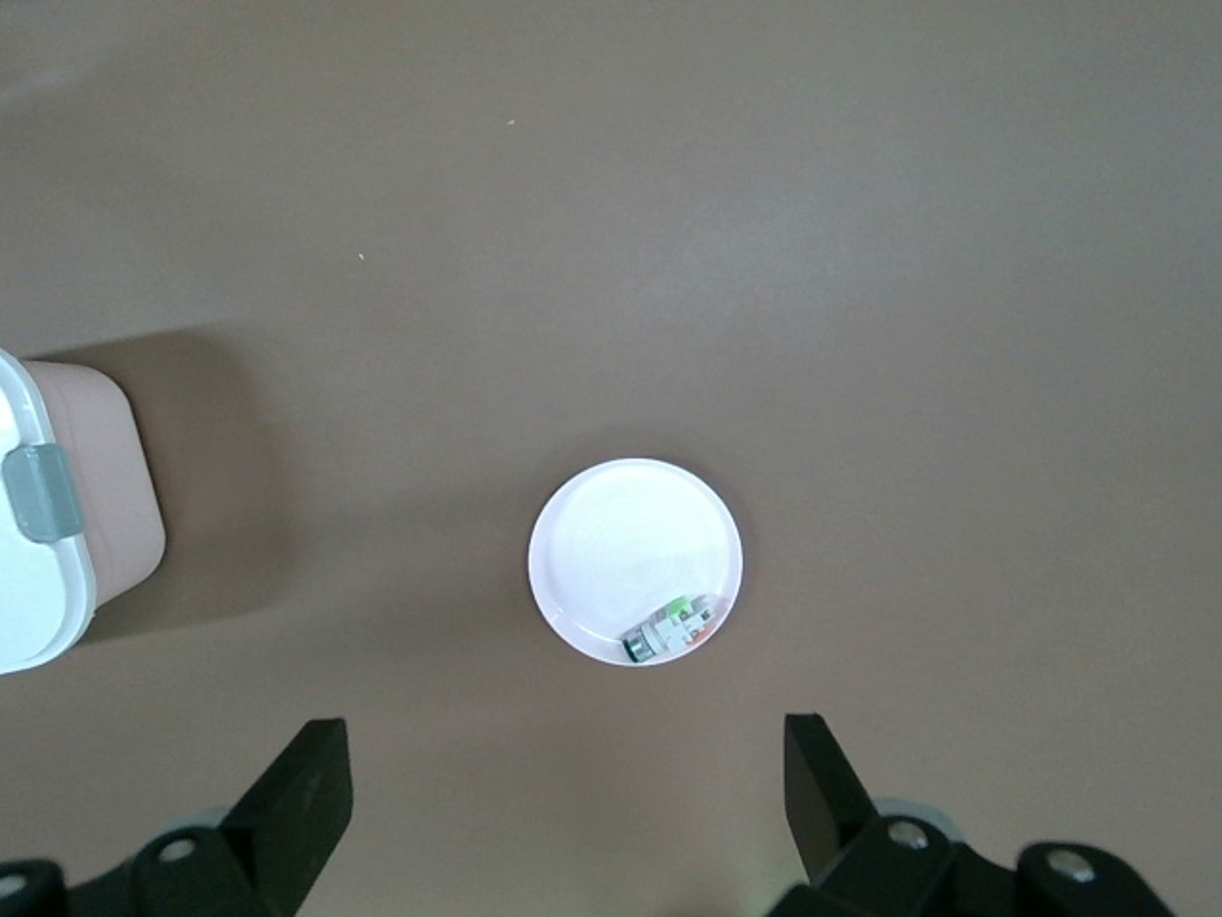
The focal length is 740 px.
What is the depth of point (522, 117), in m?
0.603
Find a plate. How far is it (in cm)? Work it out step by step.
Position in the image: (634, 535)
Opposite edges: (529, 562), (741, 562)
Apparent size = 741 - 529 = 212 px
Actual size: about 18.4 cm
Depth = focal length * actual size / apparent size = 740 * 18.4 / 212 = 64.2 cm
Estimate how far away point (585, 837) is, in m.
0.693
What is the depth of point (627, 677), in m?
0.669
